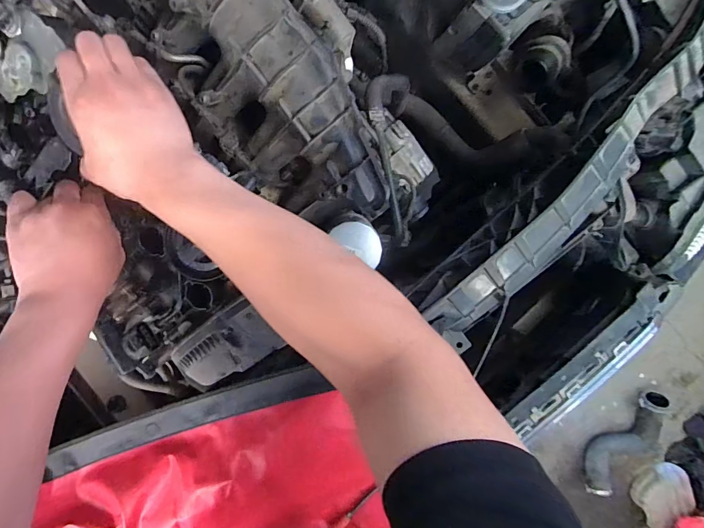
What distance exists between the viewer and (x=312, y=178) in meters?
0.496

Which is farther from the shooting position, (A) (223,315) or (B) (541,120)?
(B) (541,120)

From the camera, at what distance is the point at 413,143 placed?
0.622 metres

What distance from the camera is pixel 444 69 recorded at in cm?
73.0

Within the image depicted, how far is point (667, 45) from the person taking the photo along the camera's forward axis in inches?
23.04

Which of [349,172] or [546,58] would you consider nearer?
[349,172]

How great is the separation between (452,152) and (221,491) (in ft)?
2.177

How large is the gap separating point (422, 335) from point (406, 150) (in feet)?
1.243

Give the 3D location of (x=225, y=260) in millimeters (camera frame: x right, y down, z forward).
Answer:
(-109, -3, 333)

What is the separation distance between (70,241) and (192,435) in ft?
0.969

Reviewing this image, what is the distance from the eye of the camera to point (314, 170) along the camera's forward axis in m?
0.498

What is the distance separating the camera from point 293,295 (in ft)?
1.038

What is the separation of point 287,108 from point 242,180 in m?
0.097

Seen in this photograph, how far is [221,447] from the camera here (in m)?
0.493

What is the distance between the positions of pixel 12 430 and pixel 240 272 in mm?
205

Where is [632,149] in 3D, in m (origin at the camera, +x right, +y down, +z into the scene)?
(0.352, -0.146, 0.552)

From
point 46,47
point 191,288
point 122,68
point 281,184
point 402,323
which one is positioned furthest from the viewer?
point 281,184

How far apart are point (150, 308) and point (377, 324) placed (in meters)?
0.367

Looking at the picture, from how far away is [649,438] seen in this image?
59.48 inches

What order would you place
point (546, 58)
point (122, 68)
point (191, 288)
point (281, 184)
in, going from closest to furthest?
1. point (122, 68)
2. point (191, 288)
3. point (281, 184)
4. point (546, 58)

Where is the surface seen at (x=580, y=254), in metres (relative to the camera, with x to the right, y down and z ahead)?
(0.365, -0.015, 0.695)

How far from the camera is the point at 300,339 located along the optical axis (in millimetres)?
326

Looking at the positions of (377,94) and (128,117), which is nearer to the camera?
(128,117)
